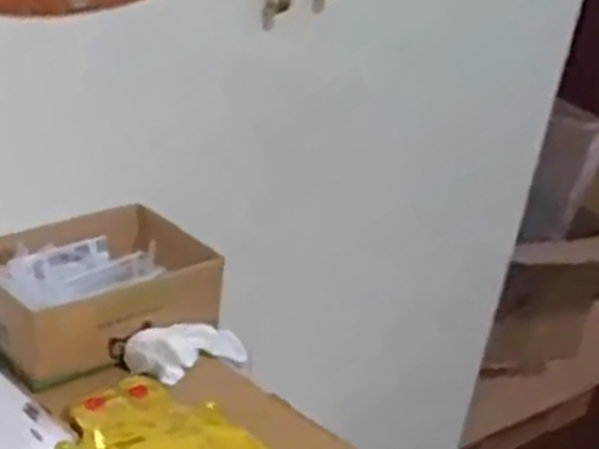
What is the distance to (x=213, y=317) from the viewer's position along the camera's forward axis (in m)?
0.771

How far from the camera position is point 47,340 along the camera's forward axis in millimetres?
681

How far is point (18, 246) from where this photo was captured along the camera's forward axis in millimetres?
775

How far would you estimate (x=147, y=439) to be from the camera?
2.150 feet

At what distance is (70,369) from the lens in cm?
69.9

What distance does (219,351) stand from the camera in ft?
2.575
